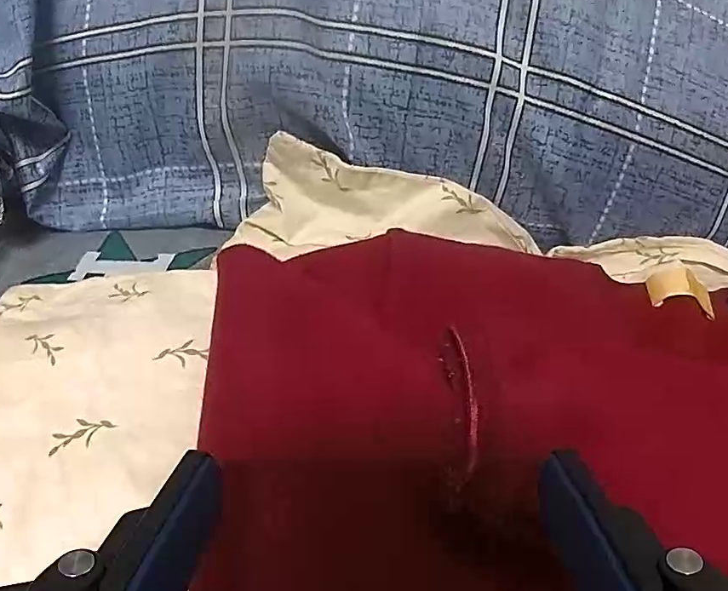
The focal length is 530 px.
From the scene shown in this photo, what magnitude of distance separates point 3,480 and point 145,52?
21.0 cm

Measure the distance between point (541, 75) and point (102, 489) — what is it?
25.4 centimetres

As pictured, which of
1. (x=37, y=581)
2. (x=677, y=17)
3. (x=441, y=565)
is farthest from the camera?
(x=677, y=17)

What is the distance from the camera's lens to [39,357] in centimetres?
18.6

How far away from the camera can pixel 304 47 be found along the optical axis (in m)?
0.23

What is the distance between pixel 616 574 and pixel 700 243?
0.804 feet

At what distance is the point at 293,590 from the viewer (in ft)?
0.37

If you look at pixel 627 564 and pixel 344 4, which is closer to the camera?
pixel 627 564

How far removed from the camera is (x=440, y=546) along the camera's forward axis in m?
0.12

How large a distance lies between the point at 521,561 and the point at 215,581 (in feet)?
0.26

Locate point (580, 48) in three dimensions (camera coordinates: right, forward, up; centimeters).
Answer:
(10.5, 22.2, 12.2)

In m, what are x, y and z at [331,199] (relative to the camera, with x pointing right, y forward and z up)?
(-0.016, 0.257, 0.047)

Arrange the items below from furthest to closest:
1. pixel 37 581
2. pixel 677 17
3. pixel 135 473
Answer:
pixel 677 17 → pixel 135 473 → pixel 37 581

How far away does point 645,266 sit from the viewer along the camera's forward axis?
252mm

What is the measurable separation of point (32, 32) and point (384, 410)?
0.26 m

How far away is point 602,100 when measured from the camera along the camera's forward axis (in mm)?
231

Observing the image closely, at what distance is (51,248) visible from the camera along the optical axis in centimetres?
26.6

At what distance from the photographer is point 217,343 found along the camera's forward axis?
0.16 meters

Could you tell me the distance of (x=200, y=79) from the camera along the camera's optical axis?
23.9 centimetres

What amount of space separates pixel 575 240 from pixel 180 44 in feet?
0.76

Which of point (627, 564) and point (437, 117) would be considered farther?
point (437, 117)

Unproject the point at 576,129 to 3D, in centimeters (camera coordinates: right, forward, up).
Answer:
(10.5, 23.7, 8.3)

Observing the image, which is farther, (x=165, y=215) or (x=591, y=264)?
(x=165, y=215)
